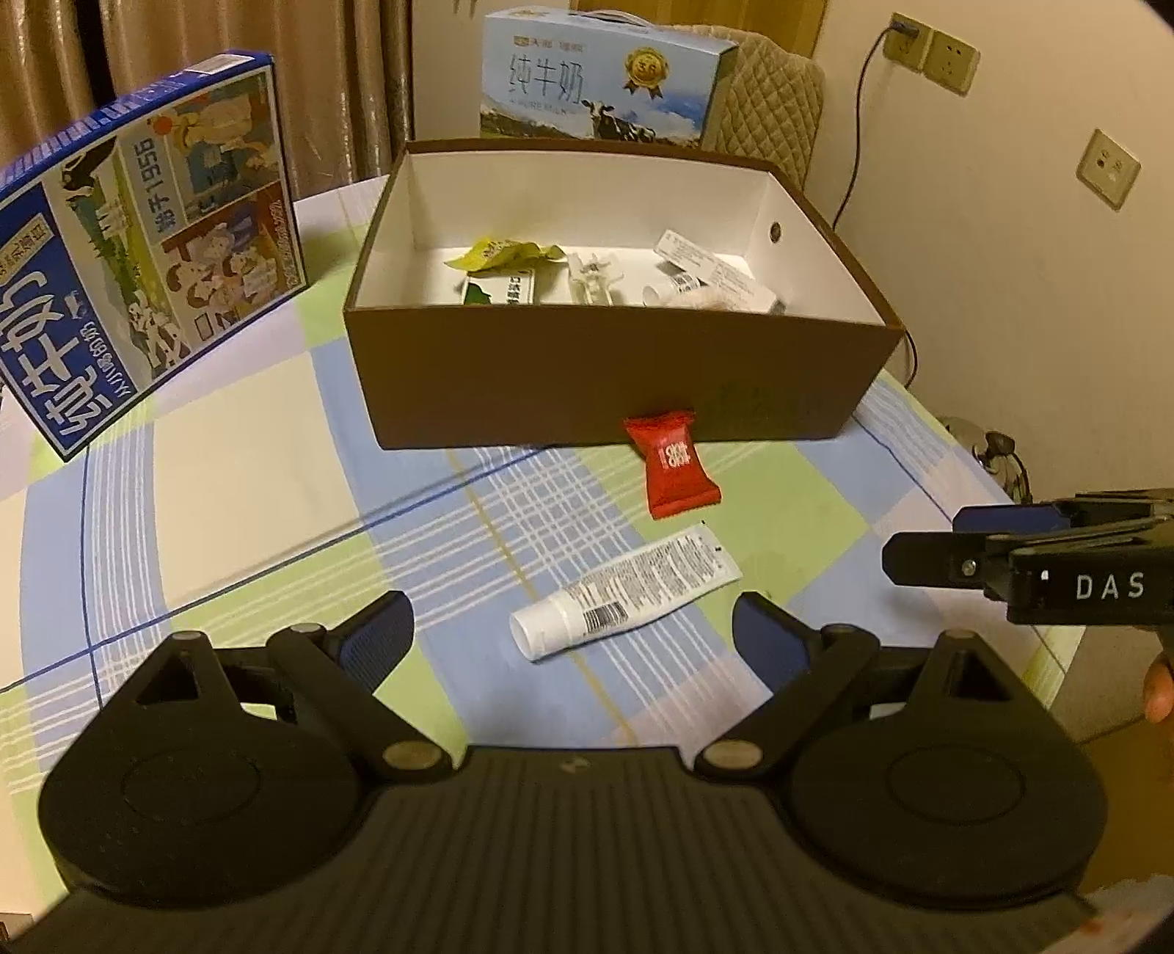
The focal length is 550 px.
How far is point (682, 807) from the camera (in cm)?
5.1
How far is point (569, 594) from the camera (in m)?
0.280
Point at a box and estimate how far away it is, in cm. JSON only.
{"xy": [615, 375], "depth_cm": 31.4}
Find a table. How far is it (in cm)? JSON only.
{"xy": [241, 470], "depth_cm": 32.8}
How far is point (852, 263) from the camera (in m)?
0.354
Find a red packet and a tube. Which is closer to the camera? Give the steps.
Red packet: at (671, 462), depth ≈ 33.9 cm
Tube: at (624, 589), depth ≈ 29.6 cm
Comparison: 29.6 < 33.9
Closer to the camera: tube
